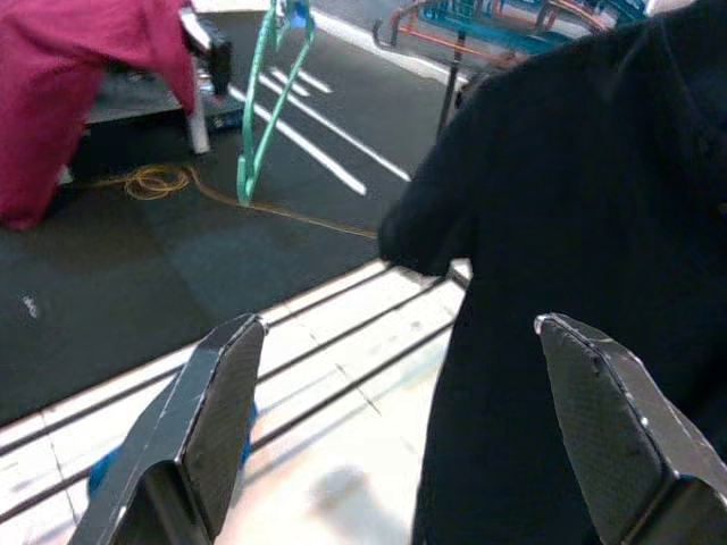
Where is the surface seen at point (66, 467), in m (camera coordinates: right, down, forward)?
(-0.540, 0.352, 0.820)

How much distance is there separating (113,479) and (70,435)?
995mm

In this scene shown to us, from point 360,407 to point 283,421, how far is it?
0.17m

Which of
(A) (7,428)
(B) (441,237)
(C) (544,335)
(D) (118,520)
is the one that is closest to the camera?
(D) (118,520)

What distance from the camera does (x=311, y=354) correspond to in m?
1.07

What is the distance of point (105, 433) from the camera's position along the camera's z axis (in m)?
0.88

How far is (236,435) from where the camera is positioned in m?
0.09

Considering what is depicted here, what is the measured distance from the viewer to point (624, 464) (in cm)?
7.4

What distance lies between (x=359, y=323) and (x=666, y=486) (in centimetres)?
109.3

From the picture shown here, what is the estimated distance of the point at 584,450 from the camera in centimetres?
8.5

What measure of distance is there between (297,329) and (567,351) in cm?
104.7

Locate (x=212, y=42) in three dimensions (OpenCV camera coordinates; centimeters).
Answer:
(-42.6, -62.5, 125.7)

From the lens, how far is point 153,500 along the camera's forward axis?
0.211 ft

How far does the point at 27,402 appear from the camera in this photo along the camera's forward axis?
896mm

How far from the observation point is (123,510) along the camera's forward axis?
0.06 m

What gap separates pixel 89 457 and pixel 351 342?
571 mm

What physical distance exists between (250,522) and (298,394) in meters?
0.26

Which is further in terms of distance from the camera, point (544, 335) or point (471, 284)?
point (471, 284)

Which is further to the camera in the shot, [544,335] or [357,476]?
[357,476]

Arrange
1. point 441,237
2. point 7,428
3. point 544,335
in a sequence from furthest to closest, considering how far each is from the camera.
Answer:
point 7,428, point 441,237, point 544,335

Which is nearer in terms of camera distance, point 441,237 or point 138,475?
point 138,475

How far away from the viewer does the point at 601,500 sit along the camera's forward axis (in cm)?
7.9

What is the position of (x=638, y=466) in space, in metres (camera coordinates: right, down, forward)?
(0.041, 0.030, 0.070)
